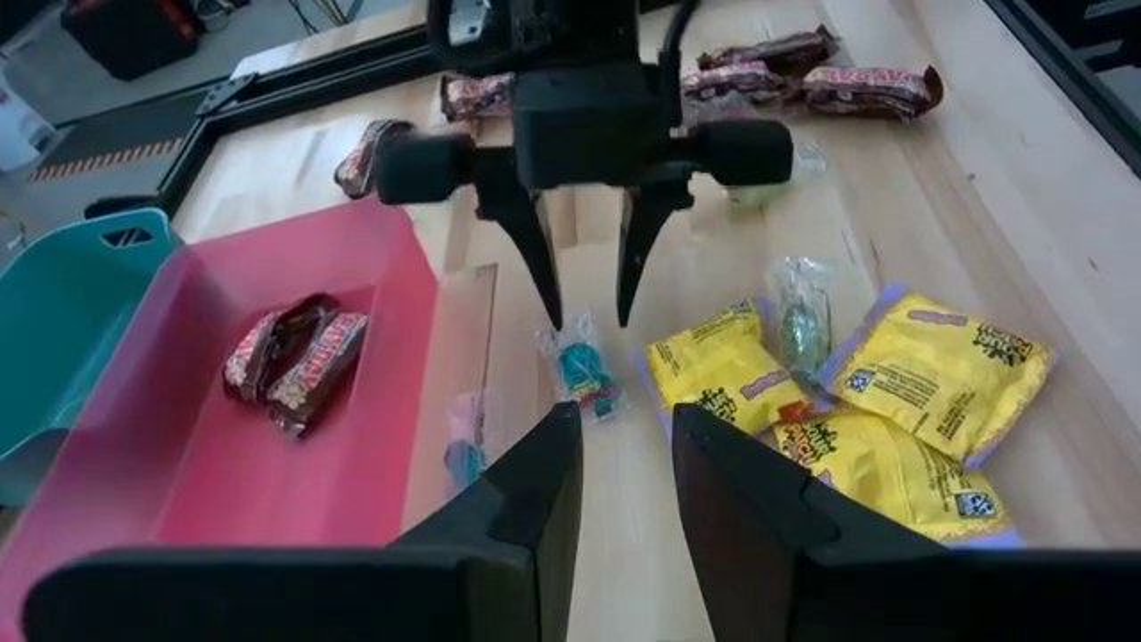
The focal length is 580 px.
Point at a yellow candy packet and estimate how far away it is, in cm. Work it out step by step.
Position in the image: (710, 368)
Opposite edges: (660, 412), (773, 359)
Span in pixels = √((773 − 660)² + (412 − 359)²) = 125 px
Real span ≈ 6.1 cm
Depth = focal length × real span ÷ span in pixels = 580 × 6.1 ÷ 125 = 28.3 cm
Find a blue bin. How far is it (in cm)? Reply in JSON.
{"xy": [77, 279], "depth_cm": 45.5}
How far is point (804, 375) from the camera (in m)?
0.28
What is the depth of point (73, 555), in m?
0.31
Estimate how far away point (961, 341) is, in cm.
25.9
